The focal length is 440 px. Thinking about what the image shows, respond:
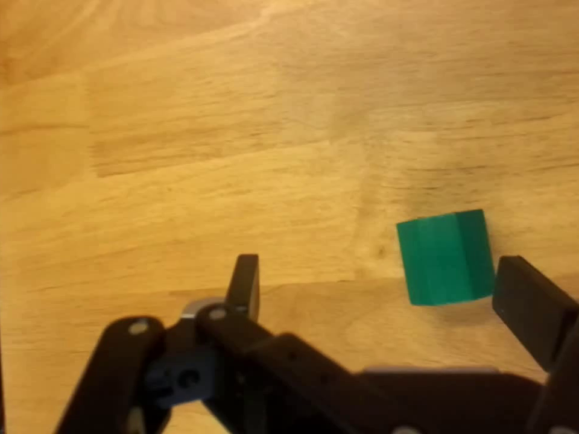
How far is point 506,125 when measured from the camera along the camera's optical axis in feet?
0.69

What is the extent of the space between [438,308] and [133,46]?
241 mm

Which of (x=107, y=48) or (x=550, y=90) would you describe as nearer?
(x=550, y=90)

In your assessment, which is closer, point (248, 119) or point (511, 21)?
point (511, 21)

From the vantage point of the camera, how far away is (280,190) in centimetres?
24.8

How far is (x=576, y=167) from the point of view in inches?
7.85

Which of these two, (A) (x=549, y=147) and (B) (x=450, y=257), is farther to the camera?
(A) (x=549, y=147)

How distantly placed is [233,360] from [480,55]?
0.626 ft

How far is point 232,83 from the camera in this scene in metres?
0.26

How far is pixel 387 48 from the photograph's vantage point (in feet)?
0.75

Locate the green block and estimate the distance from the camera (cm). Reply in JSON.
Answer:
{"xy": [446, 257], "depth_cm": 18.4}

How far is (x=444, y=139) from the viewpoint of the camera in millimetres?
219

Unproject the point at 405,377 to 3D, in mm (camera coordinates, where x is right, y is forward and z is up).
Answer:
(25, 94, -34)

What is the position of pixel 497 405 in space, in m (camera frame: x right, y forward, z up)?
(0.040, 0.085, -0.037)

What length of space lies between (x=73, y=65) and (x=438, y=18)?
0.23 meters

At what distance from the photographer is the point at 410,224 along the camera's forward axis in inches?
7.56

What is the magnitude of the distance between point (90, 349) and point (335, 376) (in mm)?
255

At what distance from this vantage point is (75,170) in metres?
0.30
